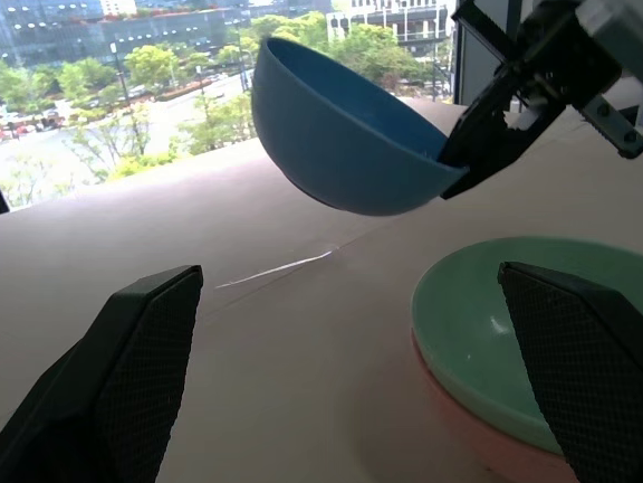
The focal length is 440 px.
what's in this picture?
A robot gripper holds a tilted blue bowl above a pale tabletop by a window, with green and pink bowls nearby and trees, a road and buildings outside.
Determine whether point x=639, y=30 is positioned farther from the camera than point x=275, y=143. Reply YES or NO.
NO
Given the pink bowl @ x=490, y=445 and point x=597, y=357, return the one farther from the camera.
the pink bowl @ x=490, y=445
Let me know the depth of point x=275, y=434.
approximately 23 cm
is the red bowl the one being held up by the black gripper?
No, the bowl held up by the black gripper is blue.
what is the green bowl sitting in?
It's sitting in the pink bowl.
